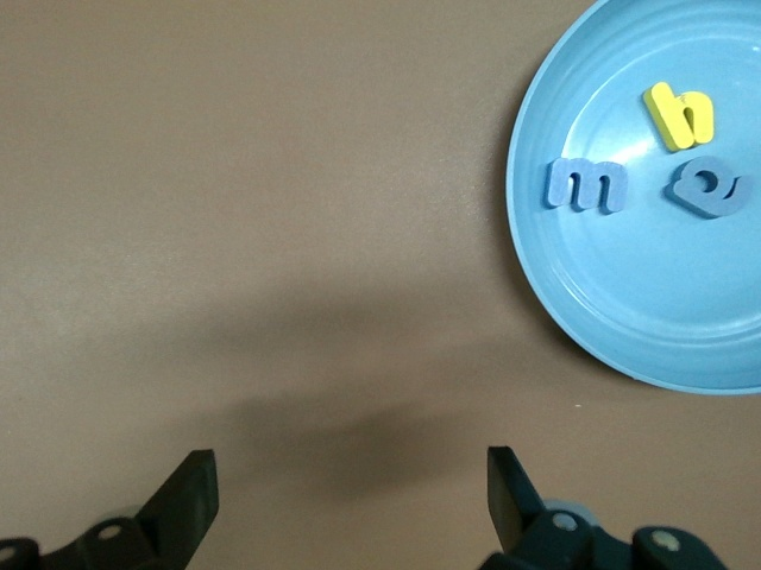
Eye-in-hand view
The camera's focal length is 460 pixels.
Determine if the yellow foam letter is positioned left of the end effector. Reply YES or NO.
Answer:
NO
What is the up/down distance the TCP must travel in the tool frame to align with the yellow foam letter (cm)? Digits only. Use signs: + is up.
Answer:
13.3
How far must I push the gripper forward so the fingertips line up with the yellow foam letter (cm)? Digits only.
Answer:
6.5
